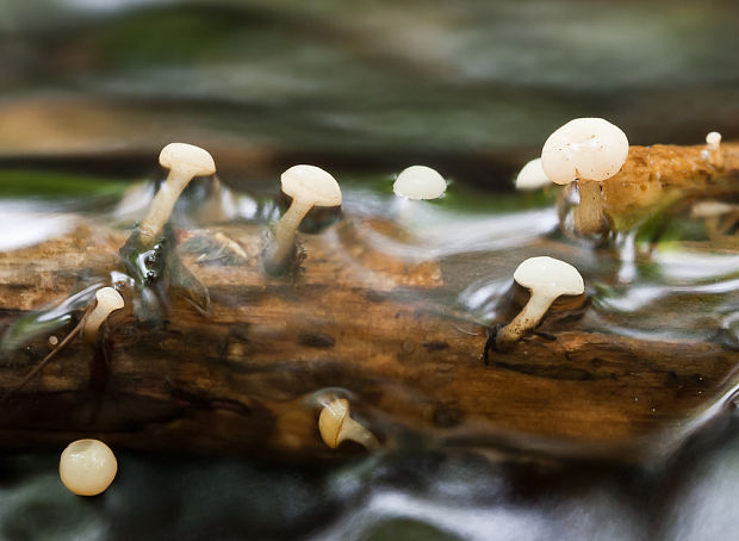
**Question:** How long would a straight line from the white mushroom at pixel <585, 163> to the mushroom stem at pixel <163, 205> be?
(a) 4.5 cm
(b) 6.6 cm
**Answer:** a

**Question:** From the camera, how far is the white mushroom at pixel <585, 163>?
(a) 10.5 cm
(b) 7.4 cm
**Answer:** a

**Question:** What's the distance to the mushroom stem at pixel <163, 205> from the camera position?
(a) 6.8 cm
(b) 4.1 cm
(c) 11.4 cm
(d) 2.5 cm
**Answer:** c

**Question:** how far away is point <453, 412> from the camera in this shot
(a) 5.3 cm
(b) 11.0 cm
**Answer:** b

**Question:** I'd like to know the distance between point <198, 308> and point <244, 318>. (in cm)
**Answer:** 0.5 cm

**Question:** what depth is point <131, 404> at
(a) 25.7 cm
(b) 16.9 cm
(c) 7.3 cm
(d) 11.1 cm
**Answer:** d

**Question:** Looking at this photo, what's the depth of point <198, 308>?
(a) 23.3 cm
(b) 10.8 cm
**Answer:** b

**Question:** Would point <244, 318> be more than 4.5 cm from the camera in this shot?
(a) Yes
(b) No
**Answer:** a

